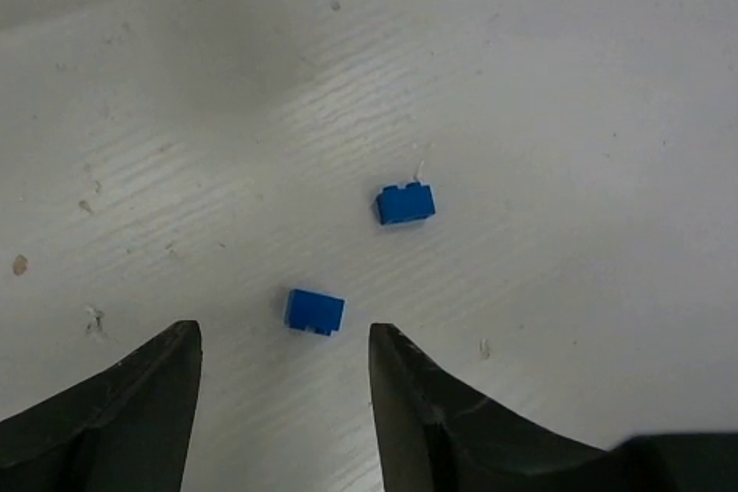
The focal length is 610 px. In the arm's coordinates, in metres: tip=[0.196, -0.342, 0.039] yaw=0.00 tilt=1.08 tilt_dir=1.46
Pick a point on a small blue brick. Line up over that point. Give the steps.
Small blue brick: at (310, 311)
Where the gripper would land: (275, 343)
Offset right in the picture ≈ 0.009 m
Offset up in the picture ≈ 0.009 m
Picture right, in the arm's axes = (cos(yaw), sin(yaw)) = (cos(0.00), sin(0.00)) = (1.000, 0.000)
Picture up, in the arm's axes = (-sin(yaw), cos(yaw)) = (0.000, 1.000)
Move = offset right * picture right + offset up * picture up = 0.009 * (1.000, 0.000) + 0.009 * (0.000, 1.000) = (0.009, 0.009) m
Goal = tip + move = (0.196, -0.342) + (0.009, 0.009) = (0.205, -0.333) m
Distance to move = sqrt(0.009^2 + 0.009^2) = 0.013 m
Already lined up (within 0.02 m)? 0.013 < 0.02, so yes
